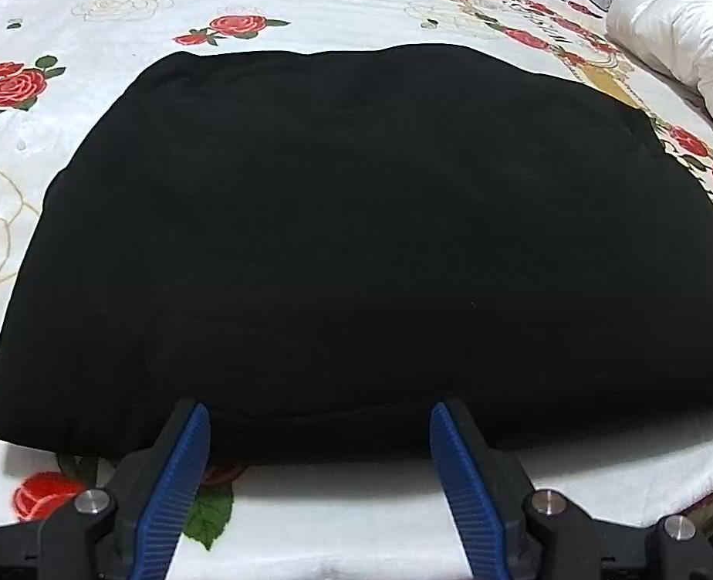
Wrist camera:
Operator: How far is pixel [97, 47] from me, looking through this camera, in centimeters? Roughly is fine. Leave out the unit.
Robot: 50
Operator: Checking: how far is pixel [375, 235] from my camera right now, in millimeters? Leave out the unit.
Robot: 232
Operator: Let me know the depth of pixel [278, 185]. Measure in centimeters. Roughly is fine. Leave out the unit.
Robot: 25
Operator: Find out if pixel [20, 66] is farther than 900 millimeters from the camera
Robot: No.
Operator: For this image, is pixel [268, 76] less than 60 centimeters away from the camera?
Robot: Yes.
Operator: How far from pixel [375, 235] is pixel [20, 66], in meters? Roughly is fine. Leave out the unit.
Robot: 0.54
